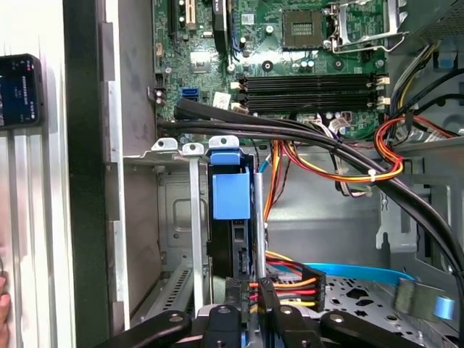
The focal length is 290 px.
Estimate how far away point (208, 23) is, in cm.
30.4
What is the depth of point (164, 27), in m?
0.304
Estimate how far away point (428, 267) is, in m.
0.244
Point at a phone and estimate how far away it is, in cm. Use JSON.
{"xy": [22, 90], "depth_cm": 31.1}
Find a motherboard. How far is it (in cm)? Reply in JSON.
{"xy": [258, 58], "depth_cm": 30.4}
